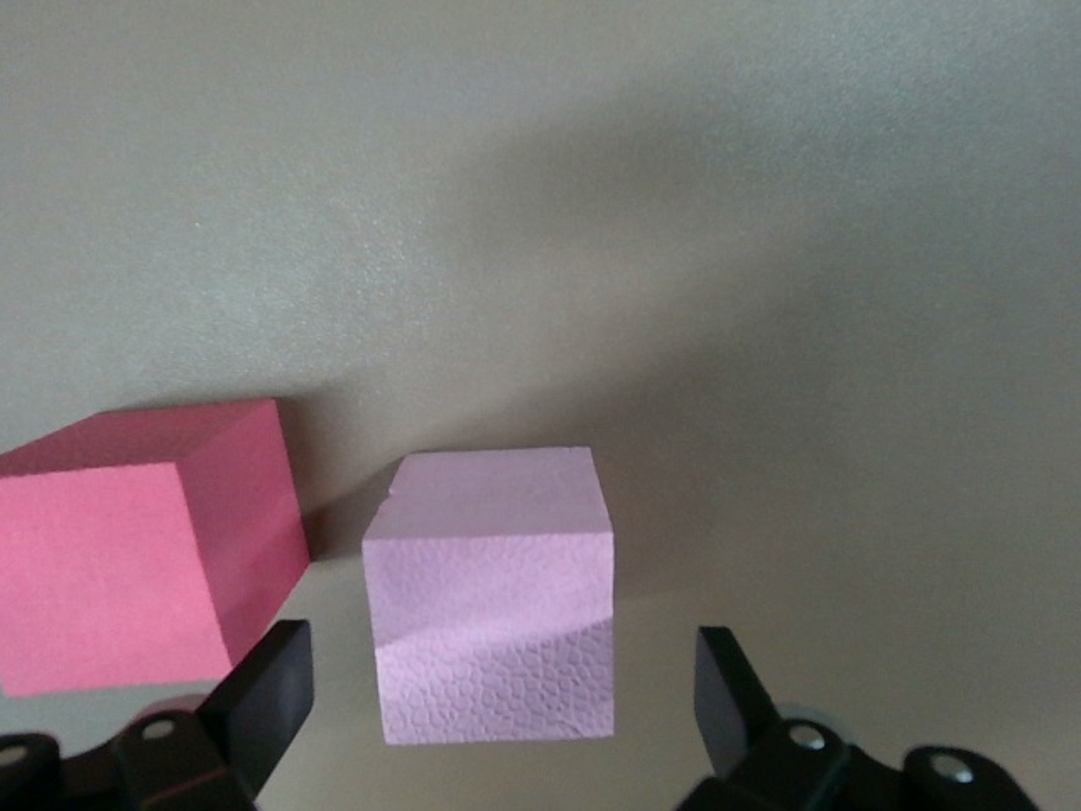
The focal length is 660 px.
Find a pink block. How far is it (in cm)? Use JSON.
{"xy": [492, 615], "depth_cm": 16.2}
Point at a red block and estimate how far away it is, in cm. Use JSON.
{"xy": [144, 548], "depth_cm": 15.7}
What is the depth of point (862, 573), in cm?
22.9
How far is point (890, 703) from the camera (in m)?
0.24
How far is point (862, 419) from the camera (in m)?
0.21
